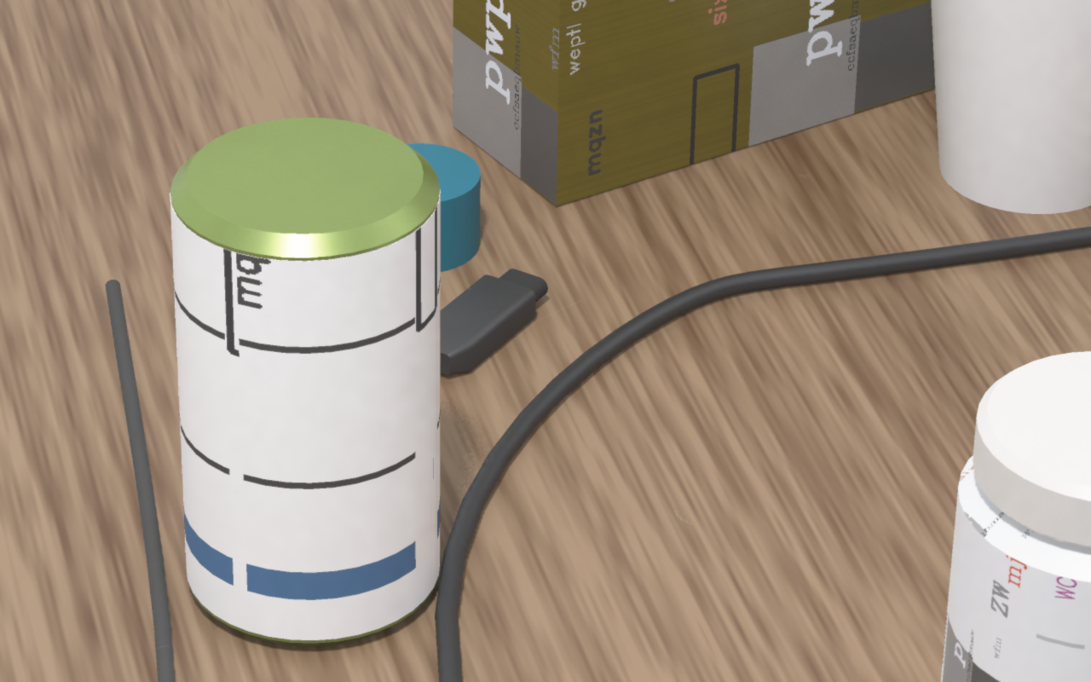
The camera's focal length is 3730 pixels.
**Question:** From this photo, how wide is the can @ x=308, y=378?
**Answer:** 6.5 cm

**Question:** How long would the can @ x=308, y=378 be if I held it up to a ruler?
**Answer:** 13.4 cm

**Question:** which is nearer, the plug @ x=487, y=318 or the can @ x=308, y=378
**Answer:** the can

